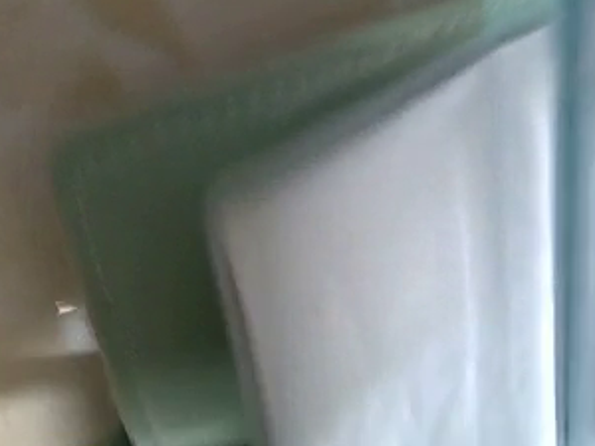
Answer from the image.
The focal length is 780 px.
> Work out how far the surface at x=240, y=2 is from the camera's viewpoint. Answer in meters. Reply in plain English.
The camera sees the surface at x=240, y=2 at a depth of 0.093 m.
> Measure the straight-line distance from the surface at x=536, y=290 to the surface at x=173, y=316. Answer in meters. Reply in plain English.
The surface at x=536, y=290 and the surface at x=173, y=316 are 0.057 m apart.
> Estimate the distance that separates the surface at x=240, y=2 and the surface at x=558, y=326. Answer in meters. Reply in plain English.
The Euclidean distance from the surface at x=240, y=2 to the surface at x=558, y=326 measures 0.075 m.
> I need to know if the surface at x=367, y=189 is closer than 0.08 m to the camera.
No.
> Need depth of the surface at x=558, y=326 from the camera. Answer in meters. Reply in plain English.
In this image, the depth of the surface at x=558, y=326 is roughly 0.132 m.
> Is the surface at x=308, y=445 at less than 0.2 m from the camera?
Yes.
